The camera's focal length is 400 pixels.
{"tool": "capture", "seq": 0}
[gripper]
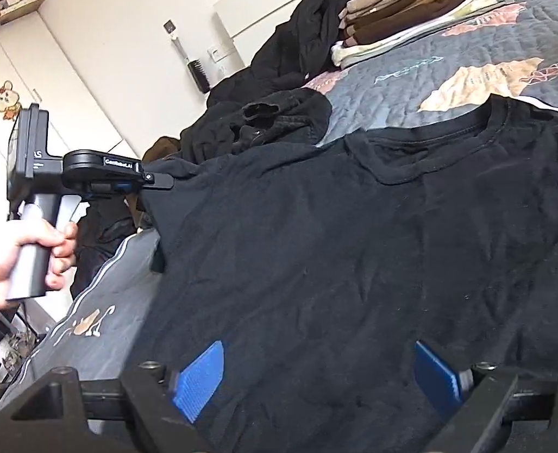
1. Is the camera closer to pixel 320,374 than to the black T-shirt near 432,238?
yep
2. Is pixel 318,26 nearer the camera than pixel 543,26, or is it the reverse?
Pixel 543,26.
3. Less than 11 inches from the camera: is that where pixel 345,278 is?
nope
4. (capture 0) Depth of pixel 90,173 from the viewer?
Approximately 14 inches.
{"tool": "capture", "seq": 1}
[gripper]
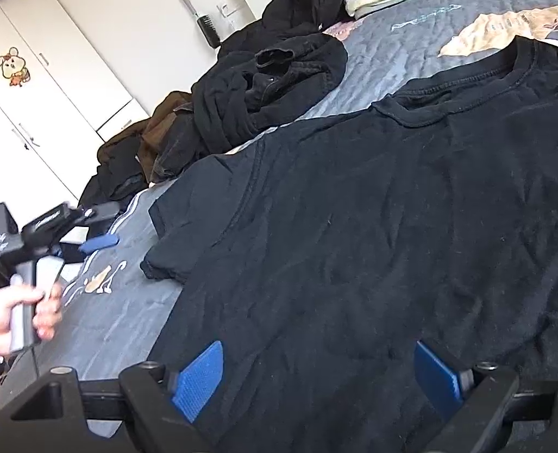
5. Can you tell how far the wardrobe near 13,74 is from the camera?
The camera is 73 inches from the wardrobe near 13,74.
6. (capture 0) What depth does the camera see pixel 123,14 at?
Roughly 78 inches.
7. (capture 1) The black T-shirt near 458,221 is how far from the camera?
About 11 inches.
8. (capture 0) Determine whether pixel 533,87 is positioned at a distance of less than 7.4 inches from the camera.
nope
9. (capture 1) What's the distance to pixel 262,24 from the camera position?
Pixel 262,24 sits about 54 inches away.
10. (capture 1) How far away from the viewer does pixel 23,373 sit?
I'd say 24 inches.
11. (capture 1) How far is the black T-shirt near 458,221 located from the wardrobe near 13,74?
I get 97 inches.
